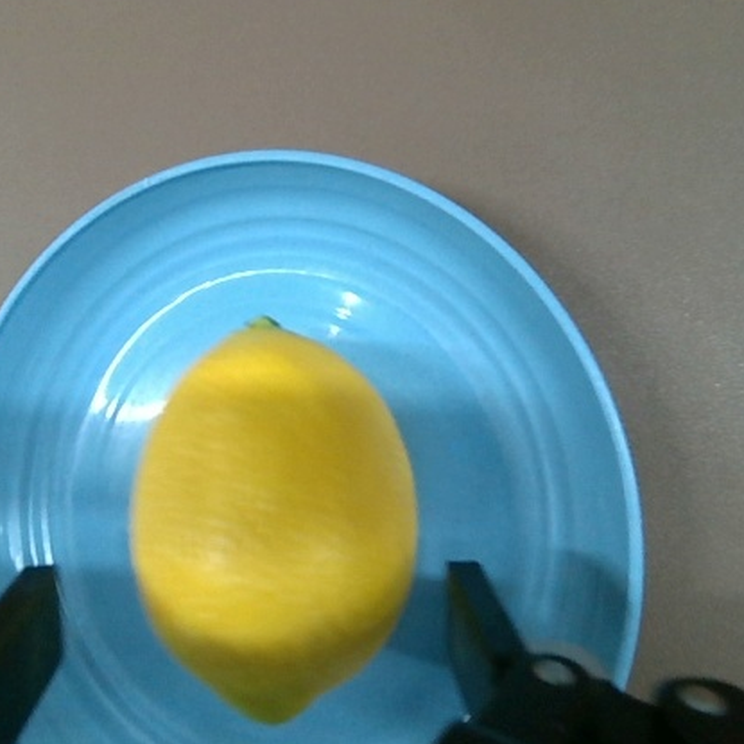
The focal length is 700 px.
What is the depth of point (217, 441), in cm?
14.3
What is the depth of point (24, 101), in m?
0.250
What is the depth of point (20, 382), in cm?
21.1
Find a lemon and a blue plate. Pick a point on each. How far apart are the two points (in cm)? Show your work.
Lemon: pixel (273, 495), depth ≈ 13.8 cm
Blue plate: pixel (337, 248), depth ≈ 18.8 cm
Gap in the image plane ≈ 5.7 cm
Depth gap = 18.8 - 13.8 = 5.0 cm
Distance = √(gap in the image plane² + depth gap²) = √(5.7² + 5.0²) = 7.6 cm
